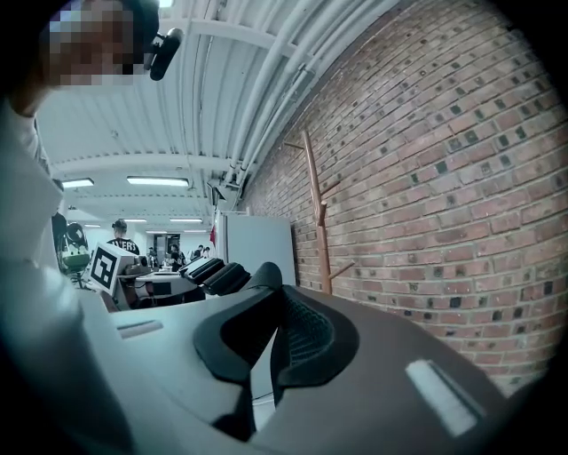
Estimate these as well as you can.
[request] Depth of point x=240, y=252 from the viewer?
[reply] 837 mm
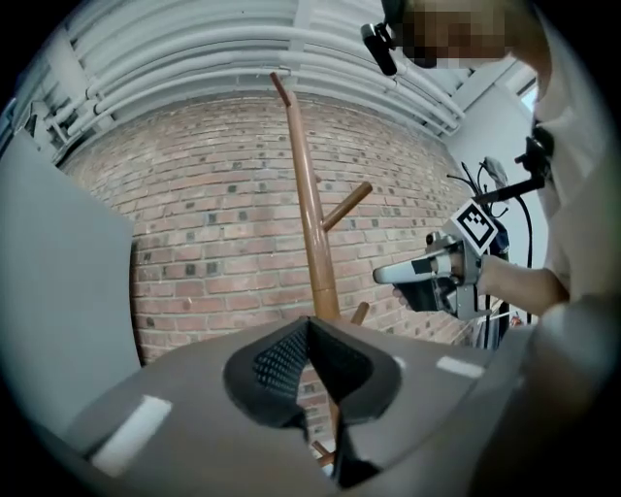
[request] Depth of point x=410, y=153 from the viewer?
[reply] 864 mm
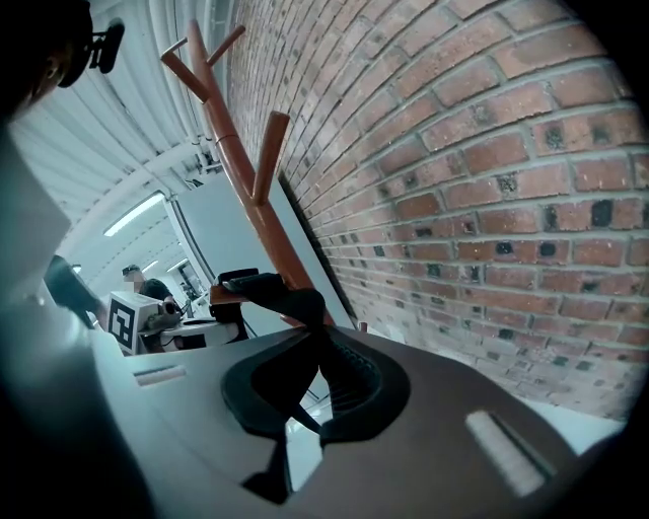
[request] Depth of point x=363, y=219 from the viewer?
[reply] 486 mm
